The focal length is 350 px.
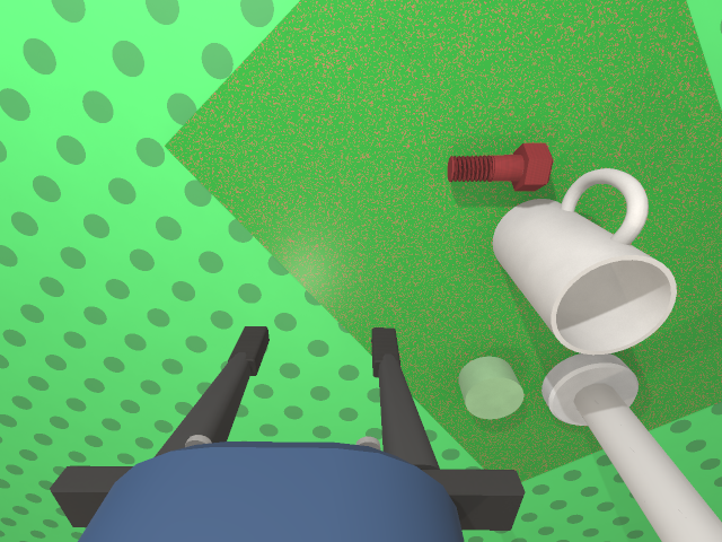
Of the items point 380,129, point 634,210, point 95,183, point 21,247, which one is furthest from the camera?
point 21,247

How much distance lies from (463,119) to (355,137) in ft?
0.273

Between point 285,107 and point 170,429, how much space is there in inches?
16.04

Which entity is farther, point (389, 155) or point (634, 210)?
point (389, 155)

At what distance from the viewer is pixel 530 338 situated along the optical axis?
1.183 feet

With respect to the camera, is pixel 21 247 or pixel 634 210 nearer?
pixel 634 210

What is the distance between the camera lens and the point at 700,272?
0.323 m

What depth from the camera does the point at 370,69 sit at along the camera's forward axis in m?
0.255

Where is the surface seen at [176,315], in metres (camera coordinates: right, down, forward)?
(-0.189, 0.046, 0.361)

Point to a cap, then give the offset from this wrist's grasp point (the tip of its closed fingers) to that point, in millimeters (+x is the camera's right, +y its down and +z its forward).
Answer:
(490, 387), offset (145, 92, 212)

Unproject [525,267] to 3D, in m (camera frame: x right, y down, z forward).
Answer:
(0.116, -0.003, 0.248)

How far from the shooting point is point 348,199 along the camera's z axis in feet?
0.982

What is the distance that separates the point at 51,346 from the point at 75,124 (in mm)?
249

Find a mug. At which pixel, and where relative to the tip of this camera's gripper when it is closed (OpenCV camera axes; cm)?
[575,247], offset (14.8, -3.9, 7.7)

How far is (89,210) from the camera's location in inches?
12.26

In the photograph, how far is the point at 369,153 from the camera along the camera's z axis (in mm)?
282

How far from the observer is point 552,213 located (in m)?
0.262

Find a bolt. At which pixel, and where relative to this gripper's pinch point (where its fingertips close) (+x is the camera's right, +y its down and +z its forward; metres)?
(505,167), offset (0.123, -0.101, 0.121)

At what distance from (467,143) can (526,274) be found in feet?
0.367

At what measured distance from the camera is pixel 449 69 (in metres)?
0.254
